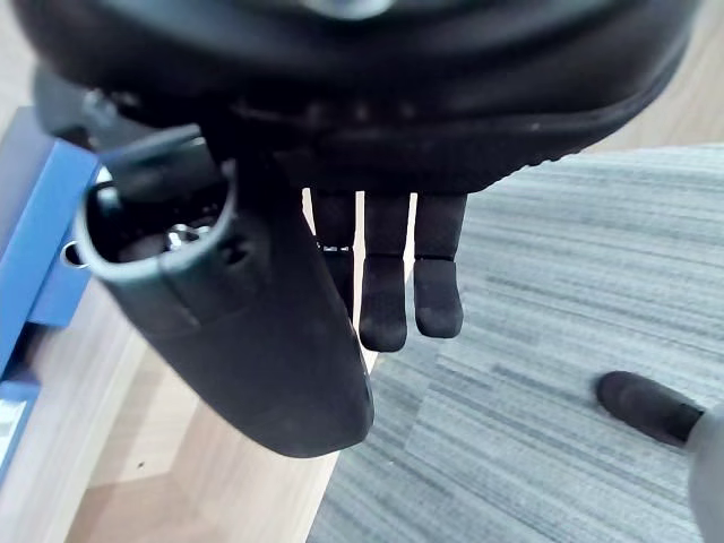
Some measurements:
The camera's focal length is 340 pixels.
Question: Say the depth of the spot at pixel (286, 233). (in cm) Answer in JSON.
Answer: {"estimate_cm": 6.0}

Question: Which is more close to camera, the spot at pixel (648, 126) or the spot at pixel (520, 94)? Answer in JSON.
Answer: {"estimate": "spot at pixel (520, 94)"}

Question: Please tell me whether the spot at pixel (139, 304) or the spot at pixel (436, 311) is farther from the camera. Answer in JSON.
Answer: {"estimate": "spot at pixel (436, 311)"}

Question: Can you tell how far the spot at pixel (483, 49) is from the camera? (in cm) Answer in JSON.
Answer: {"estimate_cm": 4.5}

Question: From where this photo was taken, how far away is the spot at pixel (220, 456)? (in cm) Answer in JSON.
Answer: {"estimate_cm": 72.7}

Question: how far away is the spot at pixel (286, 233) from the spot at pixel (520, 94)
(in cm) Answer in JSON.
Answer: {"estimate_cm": 4.3}

